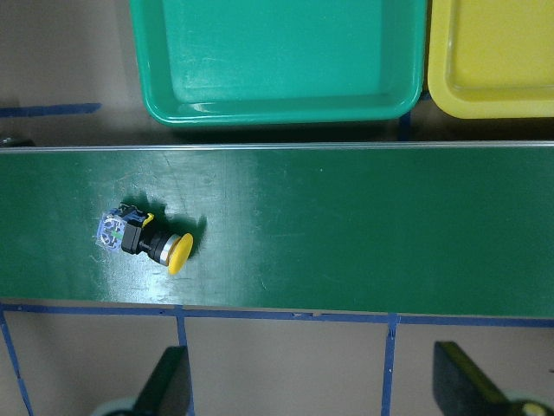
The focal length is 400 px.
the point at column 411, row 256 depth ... 341 mm
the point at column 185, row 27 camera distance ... 372 mm
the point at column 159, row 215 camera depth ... 361 mm
